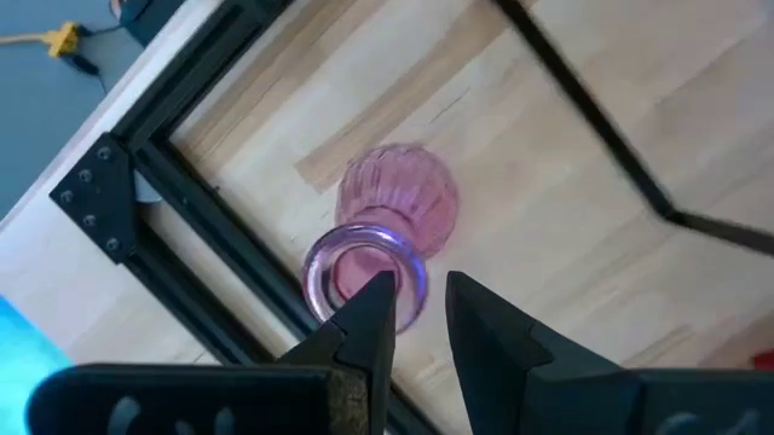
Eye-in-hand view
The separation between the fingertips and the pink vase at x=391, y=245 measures 0.7 inches.
